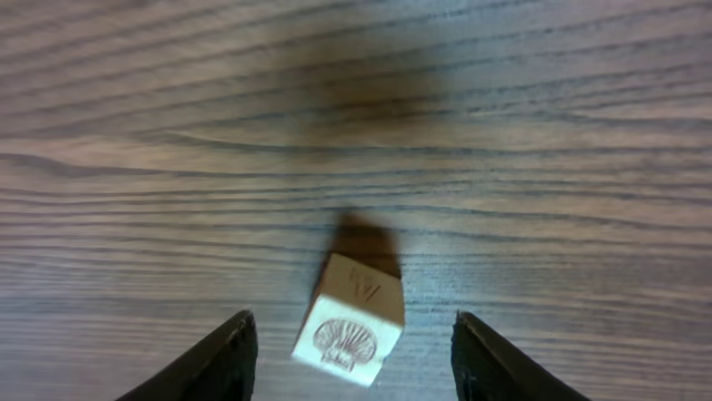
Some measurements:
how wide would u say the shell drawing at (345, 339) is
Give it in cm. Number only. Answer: 2.0
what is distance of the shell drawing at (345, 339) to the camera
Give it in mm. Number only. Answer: 119
